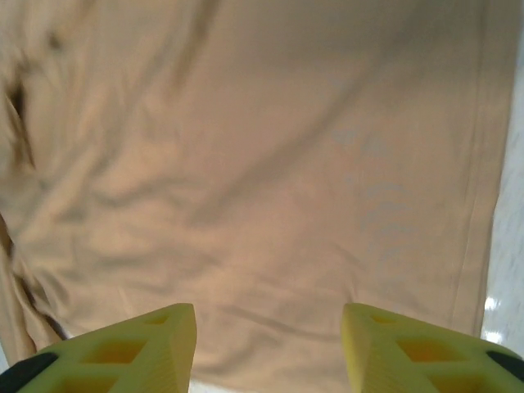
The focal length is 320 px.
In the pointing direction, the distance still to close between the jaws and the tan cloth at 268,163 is fourteen centimetres.
